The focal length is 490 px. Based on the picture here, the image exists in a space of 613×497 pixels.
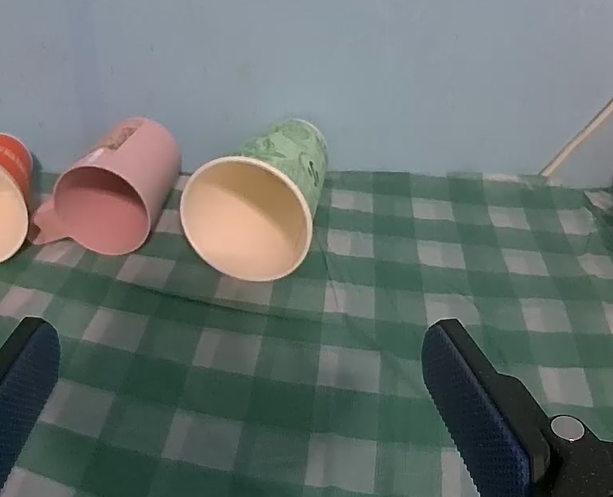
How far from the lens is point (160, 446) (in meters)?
0.224

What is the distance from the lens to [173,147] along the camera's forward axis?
373mm

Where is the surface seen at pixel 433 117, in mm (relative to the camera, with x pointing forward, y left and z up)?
(404, -111, 110)

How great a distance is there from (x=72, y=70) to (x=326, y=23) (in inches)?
8.63

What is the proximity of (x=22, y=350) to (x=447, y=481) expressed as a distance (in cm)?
20.6

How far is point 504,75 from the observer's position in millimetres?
380

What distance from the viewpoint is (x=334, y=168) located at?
0.432m

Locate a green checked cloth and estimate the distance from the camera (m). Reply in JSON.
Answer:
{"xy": [247, 433], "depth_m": 0.236}

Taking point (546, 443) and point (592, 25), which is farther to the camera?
point (592, 25)

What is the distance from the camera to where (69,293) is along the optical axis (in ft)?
0.982

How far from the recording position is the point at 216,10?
344mm

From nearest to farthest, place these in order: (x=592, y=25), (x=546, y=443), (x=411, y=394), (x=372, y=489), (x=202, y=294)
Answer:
(x=546, y=443)
(x=372, y=489)
(x=411, y=394)
(x=202, y=294)
(x=592, y=25)

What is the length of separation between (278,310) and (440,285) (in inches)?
4.45

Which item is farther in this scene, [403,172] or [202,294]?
[403,172]

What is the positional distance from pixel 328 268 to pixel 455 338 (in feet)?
0.772

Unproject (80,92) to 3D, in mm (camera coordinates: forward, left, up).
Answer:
(379, 195, 134)

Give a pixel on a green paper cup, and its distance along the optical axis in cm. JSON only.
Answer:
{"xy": [255, 211], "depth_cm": 36.5}

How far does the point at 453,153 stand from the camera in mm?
425

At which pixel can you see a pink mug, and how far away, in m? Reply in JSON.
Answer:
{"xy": [111, 199], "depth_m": 0.350}

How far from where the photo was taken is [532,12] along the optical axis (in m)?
0.344
